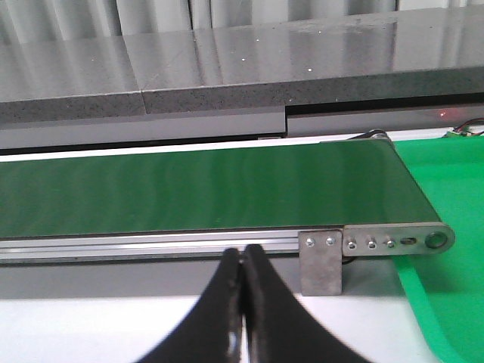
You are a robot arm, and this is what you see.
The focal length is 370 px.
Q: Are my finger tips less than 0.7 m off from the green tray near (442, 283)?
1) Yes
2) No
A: 1)
